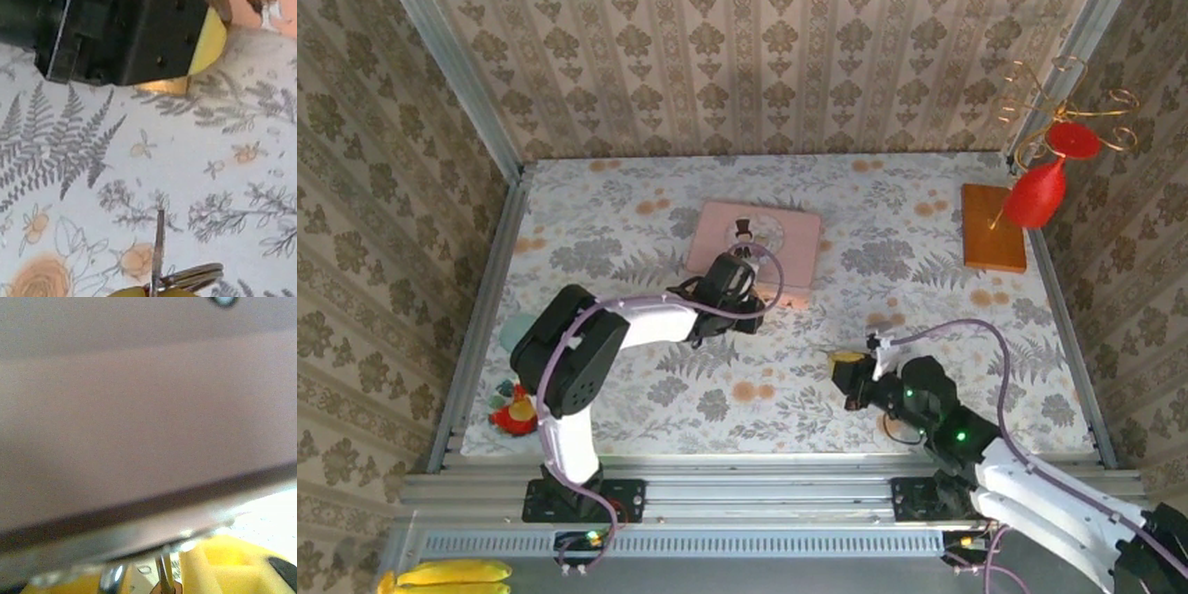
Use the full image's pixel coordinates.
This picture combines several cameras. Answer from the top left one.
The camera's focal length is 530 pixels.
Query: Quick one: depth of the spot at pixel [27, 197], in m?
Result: Roughly 0.312m.
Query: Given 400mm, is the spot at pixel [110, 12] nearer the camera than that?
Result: Yes.
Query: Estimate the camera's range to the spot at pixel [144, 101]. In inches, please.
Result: Roughly 12.2in.
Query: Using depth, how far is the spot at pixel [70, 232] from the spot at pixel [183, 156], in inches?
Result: Roughly 2.8in.
